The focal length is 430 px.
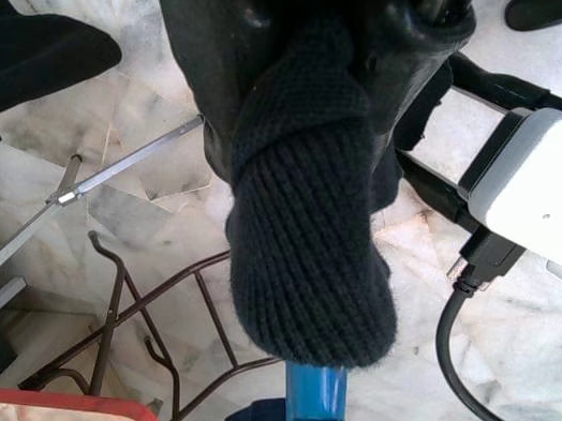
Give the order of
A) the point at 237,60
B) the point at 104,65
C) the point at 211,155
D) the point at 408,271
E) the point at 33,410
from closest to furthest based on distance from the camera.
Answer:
the point at 237,60 → the point at 211,155 → the point at 33,410 → the point at 104,65 → the point at 408,271

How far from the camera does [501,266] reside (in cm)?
18.1

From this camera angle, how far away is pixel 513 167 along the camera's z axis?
5.67 inches

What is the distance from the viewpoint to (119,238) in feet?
3.96

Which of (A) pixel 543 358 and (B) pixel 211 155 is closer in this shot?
(B) pixel 211 155

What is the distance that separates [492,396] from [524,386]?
0.09m

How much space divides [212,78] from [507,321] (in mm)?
1149

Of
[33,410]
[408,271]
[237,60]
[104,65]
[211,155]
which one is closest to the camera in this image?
[237,60]

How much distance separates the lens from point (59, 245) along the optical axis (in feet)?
4.17

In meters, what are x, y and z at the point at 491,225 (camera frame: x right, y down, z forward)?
(0.075, 0.005, 0.153)

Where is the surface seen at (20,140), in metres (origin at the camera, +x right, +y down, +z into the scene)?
(-0.681, -0.183, 1.104)

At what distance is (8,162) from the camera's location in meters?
1.14

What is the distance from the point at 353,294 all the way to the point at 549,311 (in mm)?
1139

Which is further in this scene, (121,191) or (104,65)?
(121,191)

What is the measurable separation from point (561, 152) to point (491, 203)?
2.6 cm

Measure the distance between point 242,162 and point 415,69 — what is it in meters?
0.03

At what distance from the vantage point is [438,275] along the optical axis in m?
1.07

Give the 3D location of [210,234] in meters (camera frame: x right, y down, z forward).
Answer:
(-0.184, 0.062, 1.129)

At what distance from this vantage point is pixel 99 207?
116.2 cm

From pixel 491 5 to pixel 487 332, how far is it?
2.454 ft

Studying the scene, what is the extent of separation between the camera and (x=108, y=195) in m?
1.13

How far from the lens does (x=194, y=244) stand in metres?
1.16

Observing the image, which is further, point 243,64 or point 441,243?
point 441,243
